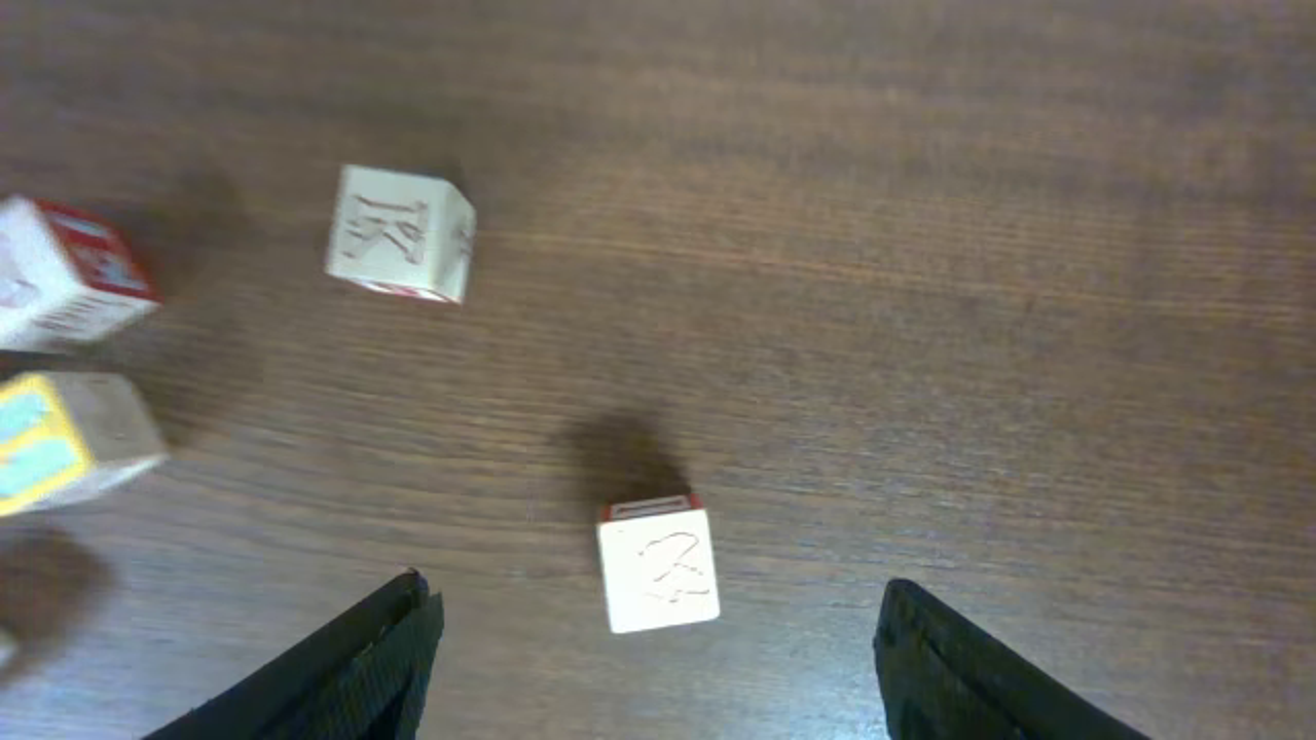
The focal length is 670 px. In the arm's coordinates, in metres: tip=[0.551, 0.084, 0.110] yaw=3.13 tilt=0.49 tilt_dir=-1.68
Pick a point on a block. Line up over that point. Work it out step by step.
Block: pixel (654, 543)
Going straight down, the gripper lands at: (636, 515)
Gap right in the image ≈ 0.005 m
Gap up in the image ≈ -0.008 m
Image right, in the arm's axes = (cos(yaw), sin(yaw)) = (cos(3.13), sin(3.13)) = (-1.000, 0.012)
Image up, in the arm's axes = (-sin(yaw), cos(yaw)) = (-0.012, -1.000)
Move = gap right * image right + gap up * image up = 0.005 * (-1.000, 0.012) + (-0.008) * (-0.012, -1.000) = (-0.005, 0.008) m
New position = tip + move = (0.551, 0.084) + (-0.005, 0.008) = (0.546, 0.092) m
Distance to move = sqrt((-0.005)^2 + 0.008^2) = 0.009 m
Lined up before the move (within 0.02 m)? 0.009 < 0.02, so yes
